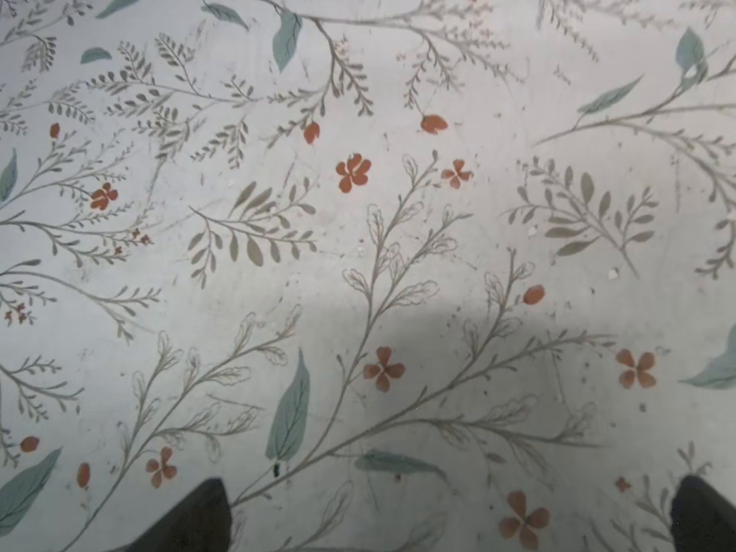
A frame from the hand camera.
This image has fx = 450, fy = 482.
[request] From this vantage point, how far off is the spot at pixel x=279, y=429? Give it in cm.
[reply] Around 17.0 cm.
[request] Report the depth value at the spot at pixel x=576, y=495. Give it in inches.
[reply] Its depth is about 5.0 in.
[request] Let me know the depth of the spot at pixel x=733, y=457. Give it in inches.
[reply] Roughly 4.5 in from the viewpoint.
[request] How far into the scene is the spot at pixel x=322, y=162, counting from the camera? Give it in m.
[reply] Its depth is about 0.202 m.
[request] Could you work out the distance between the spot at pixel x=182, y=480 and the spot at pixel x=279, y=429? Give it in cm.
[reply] The distance is about 3.9 cm.
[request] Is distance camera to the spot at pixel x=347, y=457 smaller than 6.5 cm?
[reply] no
